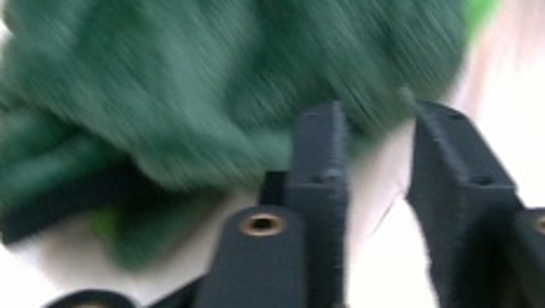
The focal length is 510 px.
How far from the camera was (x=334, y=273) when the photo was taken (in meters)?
0.079

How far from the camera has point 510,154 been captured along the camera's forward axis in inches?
7.48

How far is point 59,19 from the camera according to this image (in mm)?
150

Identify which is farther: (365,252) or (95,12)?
(365,252)

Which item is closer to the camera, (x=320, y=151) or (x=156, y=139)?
(x=320, y=151)

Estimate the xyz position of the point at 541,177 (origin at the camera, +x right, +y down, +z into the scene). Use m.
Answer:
(0.103, 0.009, 0.186)

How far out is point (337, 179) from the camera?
7.9 centimetres

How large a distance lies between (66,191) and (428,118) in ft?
0.346

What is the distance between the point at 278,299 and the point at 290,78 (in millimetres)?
98

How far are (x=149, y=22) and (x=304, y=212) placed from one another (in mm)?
90

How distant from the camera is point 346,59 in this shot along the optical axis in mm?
144

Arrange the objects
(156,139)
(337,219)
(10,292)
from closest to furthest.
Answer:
(337,219) → (156,139) → (10,292)

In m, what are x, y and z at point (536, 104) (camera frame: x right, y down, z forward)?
(0.111, -0.020, 0.201)

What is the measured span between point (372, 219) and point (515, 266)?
0.363 ft

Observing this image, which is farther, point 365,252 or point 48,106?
point 365,252

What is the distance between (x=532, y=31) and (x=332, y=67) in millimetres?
130

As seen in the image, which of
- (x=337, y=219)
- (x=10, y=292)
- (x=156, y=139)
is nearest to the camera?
(x=337, y=219)

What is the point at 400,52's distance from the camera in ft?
0.472

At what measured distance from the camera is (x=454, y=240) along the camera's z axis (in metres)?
0.077

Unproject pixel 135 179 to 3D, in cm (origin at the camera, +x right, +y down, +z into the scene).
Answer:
(-4.0, 0.7, 15.9)

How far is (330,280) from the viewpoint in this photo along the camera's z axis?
0.259 feet

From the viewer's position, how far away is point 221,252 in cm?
6.8
